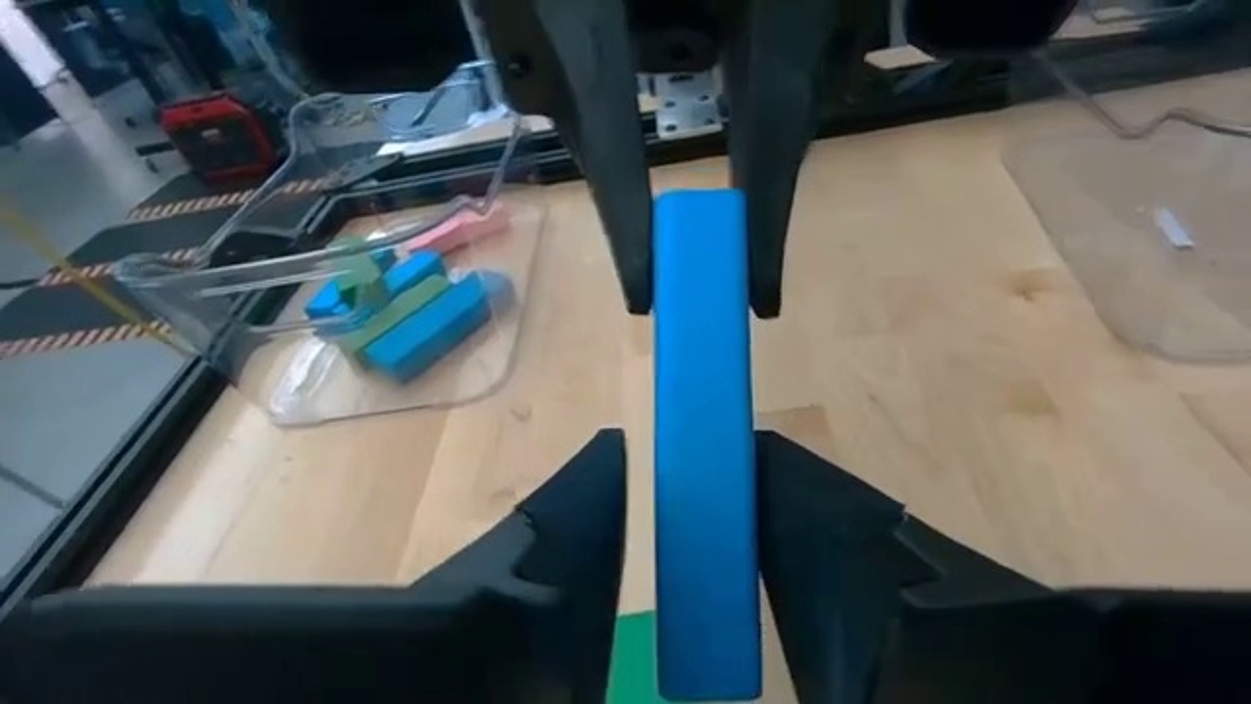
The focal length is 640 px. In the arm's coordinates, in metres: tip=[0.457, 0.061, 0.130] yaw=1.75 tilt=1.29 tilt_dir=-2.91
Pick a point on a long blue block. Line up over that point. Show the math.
Long blue block: pixel (706, 392)
Going straight down, the gripper lands at: (689, 469)
Offset right in the picture: about 0.005 m
Offset up in the picture: about -0.003 m
Picture right, in the arm's axes = (cos(yaw), sin(yaw)) = (cos(1.75), sin(1.75)) = (-0.178, 0.984)
Picture up, in the arm's axes = (-sin(yaw), cos(yaw)) = (-0.984, -0.178)
Move = offset right * picture right + offset up * picture up = 0.005 * (-0.178, 0.984) + (-0.003) * (-0.984, -0.178) = (0.002, 0.005) m
Goal = tip + move = (0.457, 0.061) + (0.002, 0.005) = (0.459, 0.066) m
Distance to move = sqrt(0.002^2 + 0.005^2) = 0.005 m
Lined up before moving (within 0.02 m)? 0.005 < 0.02, so yes
